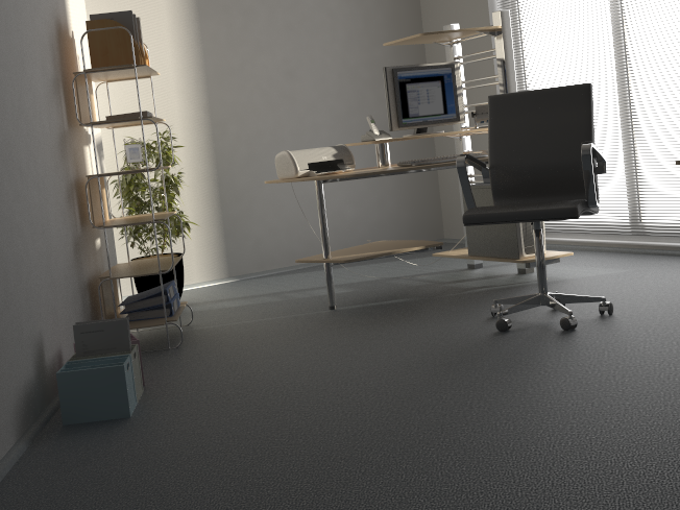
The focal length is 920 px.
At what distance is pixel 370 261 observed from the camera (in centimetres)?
692

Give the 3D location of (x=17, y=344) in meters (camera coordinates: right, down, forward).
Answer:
(-1.13, 0.31, 3.19)

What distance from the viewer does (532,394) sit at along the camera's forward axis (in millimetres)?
3137

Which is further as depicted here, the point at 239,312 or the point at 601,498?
the point at 239,312

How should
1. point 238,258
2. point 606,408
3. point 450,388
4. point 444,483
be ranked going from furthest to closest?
1. point 238,258
2. point 450,388
3. point 606,408
4. point 444,483

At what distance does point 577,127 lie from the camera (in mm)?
4295

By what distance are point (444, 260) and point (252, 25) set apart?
7.17ft

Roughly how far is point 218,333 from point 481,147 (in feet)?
10.2

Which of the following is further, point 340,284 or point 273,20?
point 273,20

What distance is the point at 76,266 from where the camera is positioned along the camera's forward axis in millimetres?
4271

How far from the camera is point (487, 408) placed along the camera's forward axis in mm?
3036

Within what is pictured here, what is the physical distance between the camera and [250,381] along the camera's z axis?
12.1ft

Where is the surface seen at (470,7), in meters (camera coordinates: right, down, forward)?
(0.98, -1.85, 6.90)

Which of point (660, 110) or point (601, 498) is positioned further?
point (660, 110)

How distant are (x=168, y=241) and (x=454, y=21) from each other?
277cm

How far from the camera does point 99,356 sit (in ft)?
11.6

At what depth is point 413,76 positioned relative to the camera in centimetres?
543

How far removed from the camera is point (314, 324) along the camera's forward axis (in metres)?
4.71

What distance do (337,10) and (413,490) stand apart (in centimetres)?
522

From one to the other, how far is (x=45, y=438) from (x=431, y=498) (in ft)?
4.91

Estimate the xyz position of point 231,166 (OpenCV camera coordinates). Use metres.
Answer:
(-0.78, -0.64, 6.60)

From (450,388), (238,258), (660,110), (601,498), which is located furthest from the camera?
(238,258)

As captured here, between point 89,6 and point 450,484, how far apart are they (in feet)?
15.3
